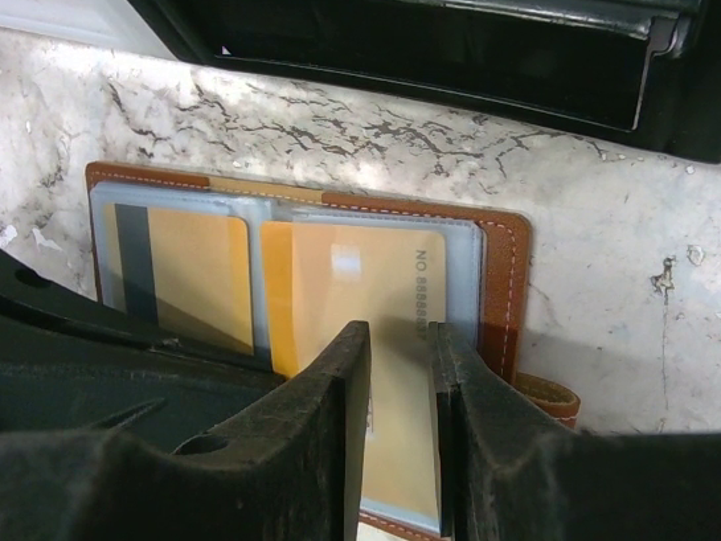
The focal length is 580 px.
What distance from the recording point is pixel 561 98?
0.313ft

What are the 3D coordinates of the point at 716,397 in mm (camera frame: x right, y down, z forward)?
(81, 29, 123)

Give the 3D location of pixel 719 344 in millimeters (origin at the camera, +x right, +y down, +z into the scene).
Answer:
(80, 17, 120)

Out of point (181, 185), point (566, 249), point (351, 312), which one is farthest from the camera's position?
point (181, 185)

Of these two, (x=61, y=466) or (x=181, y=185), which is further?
(x=181, y=185)

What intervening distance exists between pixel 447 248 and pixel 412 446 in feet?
0.197

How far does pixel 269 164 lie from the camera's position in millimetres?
174

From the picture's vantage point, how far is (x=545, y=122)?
0.320 ft

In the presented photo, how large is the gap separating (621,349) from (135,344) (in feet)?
0.430

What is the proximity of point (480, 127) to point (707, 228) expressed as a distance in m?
0.056

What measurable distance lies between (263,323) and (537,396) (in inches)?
3.31

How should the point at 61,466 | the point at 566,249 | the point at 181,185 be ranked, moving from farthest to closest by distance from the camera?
the point at 181,185 > the point at 566,249 > the point at 61,466

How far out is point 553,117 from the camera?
95mm

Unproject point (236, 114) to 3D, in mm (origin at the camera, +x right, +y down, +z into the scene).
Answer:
(-37, -47, 176)

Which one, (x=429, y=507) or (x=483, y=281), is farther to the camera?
(x=429, y=507)

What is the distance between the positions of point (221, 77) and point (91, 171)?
0.068 meters

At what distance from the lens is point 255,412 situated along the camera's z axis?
91 millimetres

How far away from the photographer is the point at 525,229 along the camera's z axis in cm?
13.6

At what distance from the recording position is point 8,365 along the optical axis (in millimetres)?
147

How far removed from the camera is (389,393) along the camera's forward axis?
0.535 ft

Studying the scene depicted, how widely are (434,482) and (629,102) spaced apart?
0.120 m

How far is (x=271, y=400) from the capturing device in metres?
0.096

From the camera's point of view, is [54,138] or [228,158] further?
[54,138]
